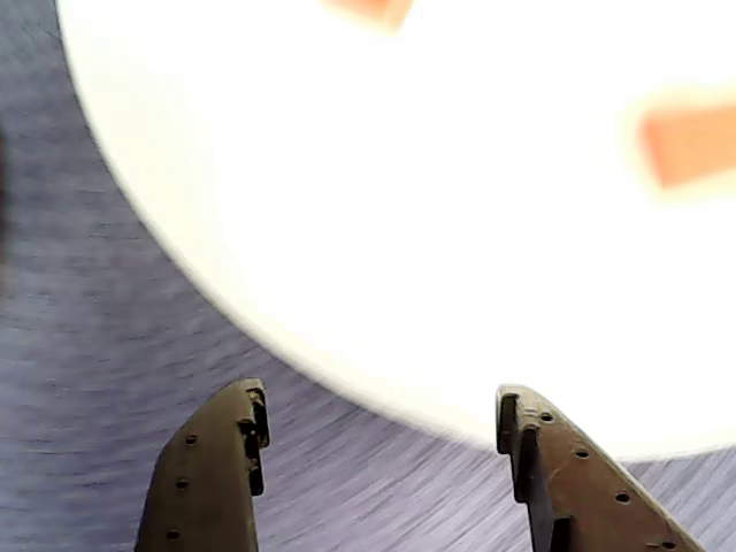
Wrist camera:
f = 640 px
[INFO] line length the spot at (x=602, y=299) to the spot at (x=492, y=170) (cm): 5
[INFO] the spot at (x=602, y=299) depth (cm): 17
[INFO] estimated 3D distance, the spot at (x=559, y=200) to the spot at (x=422, y=485) (cm): 9
[INFO] the spot at (x=492, y=170) distance from lens (cm): 17
[INFO] measured depth of the spot at (x=606, y=340) (cm): 17
[INFO] point-to-point distance the spot at (x=496, y=171)–the spot at (x=606, y=340) (cm): 6
[INFO] the spot at (x=496, y=171) camera range (cm): 17
